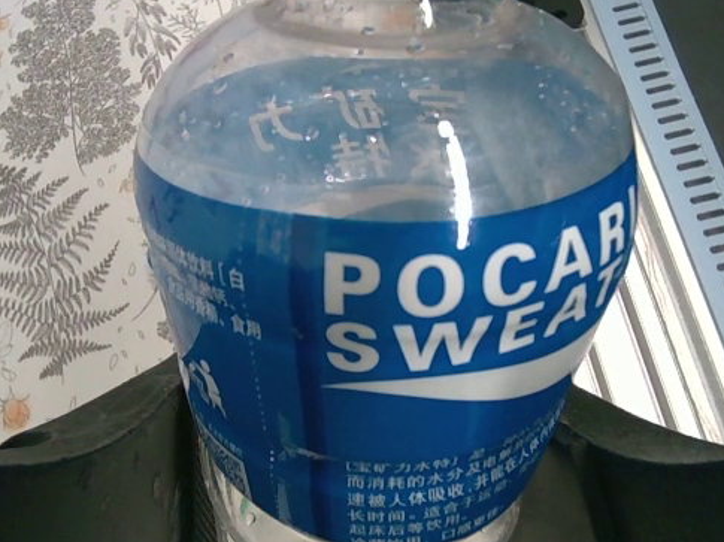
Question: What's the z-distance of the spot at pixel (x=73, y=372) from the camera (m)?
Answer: 0.363 meters.

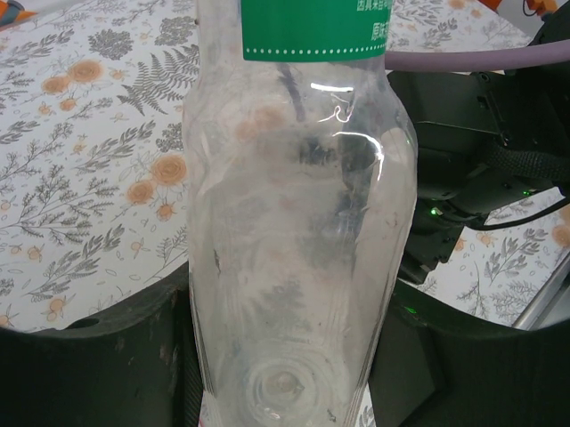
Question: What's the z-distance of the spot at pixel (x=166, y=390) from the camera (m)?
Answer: 0.085 meters.

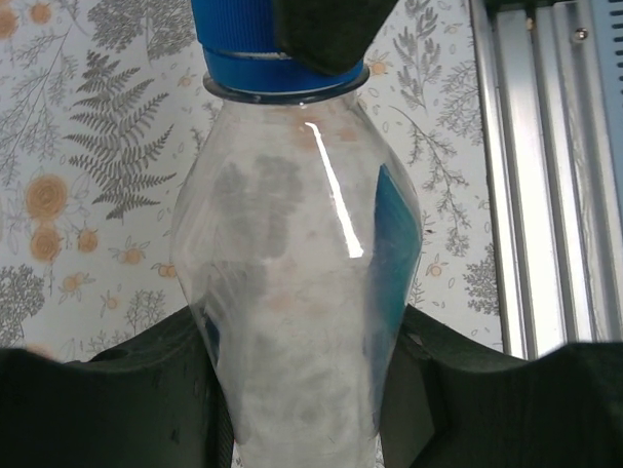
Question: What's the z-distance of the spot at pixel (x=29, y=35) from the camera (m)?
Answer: 0.362 meters.

